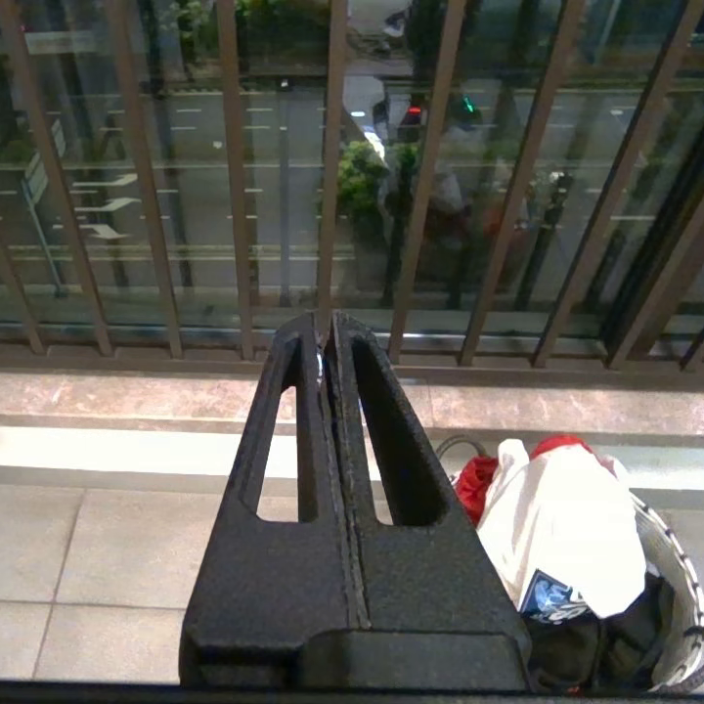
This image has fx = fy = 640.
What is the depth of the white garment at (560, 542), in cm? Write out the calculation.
Physical span ~ 20.6 cm
Opposite edges: (552, 449), (568, 617)
Span in pixels = sqrt((568 - 552)**2 + (617 - 449)**2) = 169 px
Depth = focal length * physical span / span in pixels = 640 * 20.6 / 169 = 78.0 cm
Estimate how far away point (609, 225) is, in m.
0.917
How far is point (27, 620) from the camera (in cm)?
118.6
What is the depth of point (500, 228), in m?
0.912
